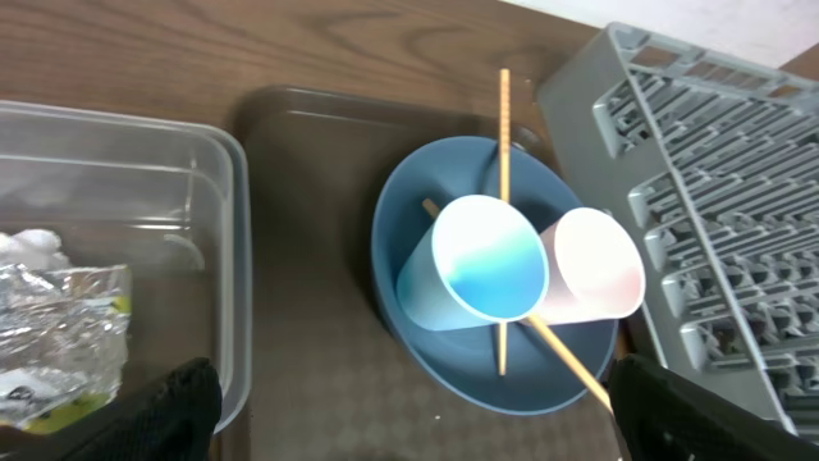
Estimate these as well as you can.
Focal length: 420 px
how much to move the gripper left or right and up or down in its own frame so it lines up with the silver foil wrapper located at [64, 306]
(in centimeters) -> 16.2 centimeters left, then 4.4 centimeters down
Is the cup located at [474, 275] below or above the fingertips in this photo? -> above
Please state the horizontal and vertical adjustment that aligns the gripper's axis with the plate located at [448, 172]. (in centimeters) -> 2.9 centimeters right, then 3.3 centimeters down
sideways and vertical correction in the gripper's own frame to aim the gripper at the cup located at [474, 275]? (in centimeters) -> 4.4 centimeters right, then 8.8 centimeters down
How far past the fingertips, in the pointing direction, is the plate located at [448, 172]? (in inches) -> 9.9 inches
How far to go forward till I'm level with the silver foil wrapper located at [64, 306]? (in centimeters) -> 8.6 centimeters
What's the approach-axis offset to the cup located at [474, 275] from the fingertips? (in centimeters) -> 18.2 centimeters
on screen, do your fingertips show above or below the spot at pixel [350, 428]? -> above
